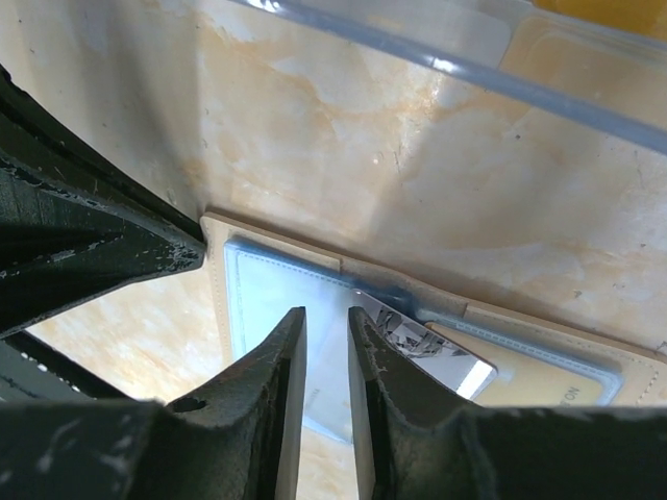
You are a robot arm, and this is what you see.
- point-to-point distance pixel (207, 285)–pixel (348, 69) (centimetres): 11.8
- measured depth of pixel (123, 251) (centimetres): 15.4
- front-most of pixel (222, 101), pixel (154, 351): pixel (222, 101)
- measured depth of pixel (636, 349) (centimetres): 12.5
